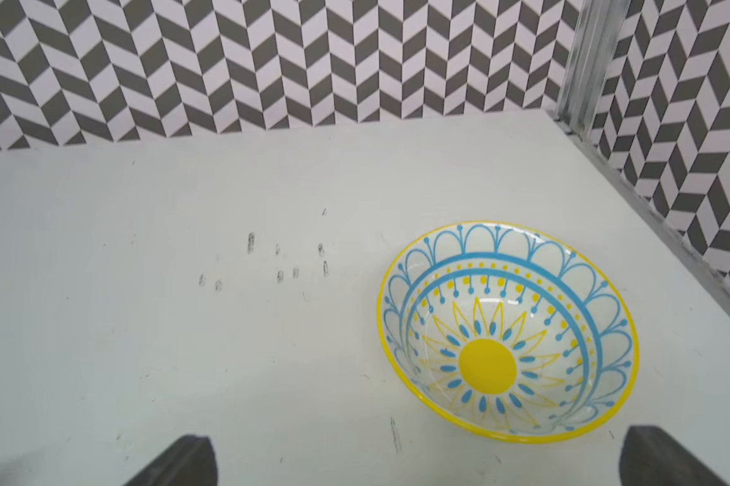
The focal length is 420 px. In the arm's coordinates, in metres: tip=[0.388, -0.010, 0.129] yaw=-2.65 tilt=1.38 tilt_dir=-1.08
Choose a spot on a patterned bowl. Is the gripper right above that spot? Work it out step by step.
Patterned bowl: at (509, 331)
Going straight down, the gripper lands: below the picture
Error right in the picture ~ 0.077 m
Error up in the picture ~ 0.115 m
Picture right, in the arm's axes = (cos(yaw), sin(yaw)) = (cos(-2.65), sin(-2.65)) = (-0.882, -0.472)
Picture up, in the arm's axes = (-sin(yaw), cos(yaw)) = (0.472, -0.882)
Move = error right * picture right + error up * picture up = 0.077 * (-0.882, -0.472) + 0.115 * (0.472, -0.882) = (-0.014, -0.138) m
Goal = tip + move = (0.388, -0.010) + (-0.014, -0.138) = (0.374, -0.148) m
Distance to move = sqrt((-0.014)**2 + (-0.138)**2) = 0.139 m
Lined up (within 0.02 m)? 0.139 >= 0.02, so no
